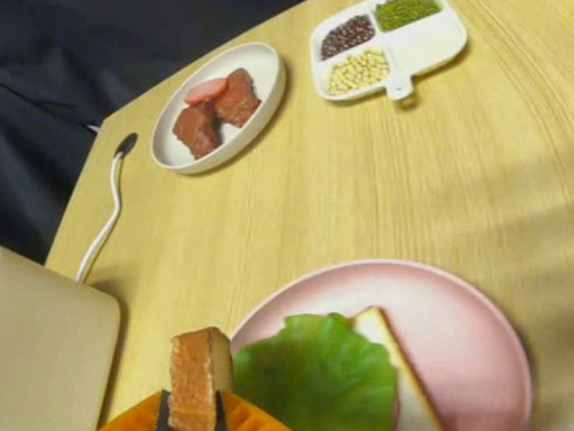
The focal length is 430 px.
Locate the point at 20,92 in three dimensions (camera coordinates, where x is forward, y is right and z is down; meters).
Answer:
(0.876, -0.648, -0.365)

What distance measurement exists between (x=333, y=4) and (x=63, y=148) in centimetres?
79.9

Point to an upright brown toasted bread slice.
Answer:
[200, 388]

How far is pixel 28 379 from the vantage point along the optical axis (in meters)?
0.284

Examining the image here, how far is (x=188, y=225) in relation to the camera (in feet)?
1.423

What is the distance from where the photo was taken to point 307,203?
0.353 metres

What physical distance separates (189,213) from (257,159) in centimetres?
9.7

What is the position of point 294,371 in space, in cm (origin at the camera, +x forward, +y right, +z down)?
(23.2, 0.7, 10.2)

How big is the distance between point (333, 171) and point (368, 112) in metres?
0.072

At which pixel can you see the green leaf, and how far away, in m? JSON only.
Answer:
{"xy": [318, 388], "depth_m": 0.220}

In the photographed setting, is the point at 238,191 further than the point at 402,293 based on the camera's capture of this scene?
Yes

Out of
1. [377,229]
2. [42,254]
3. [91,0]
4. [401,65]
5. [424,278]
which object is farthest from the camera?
[42,254]

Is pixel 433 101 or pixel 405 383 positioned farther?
pixel 433 101

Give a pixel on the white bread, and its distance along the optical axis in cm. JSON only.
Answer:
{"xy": [414, 414], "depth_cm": 19.1}

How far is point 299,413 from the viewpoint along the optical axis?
0.701ft

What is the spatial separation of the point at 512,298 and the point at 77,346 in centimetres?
34.9

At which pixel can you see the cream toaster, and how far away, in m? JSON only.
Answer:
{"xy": [18, 368], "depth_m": 0.279}

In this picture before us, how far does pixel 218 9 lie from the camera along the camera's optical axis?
681 mm

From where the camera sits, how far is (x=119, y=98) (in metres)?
0.992

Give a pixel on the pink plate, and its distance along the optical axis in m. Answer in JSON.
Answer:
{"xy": [468, 323], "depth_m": 0.207}

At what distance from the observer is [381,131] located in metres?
0.346

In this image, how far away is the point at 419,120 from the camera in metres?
0.327
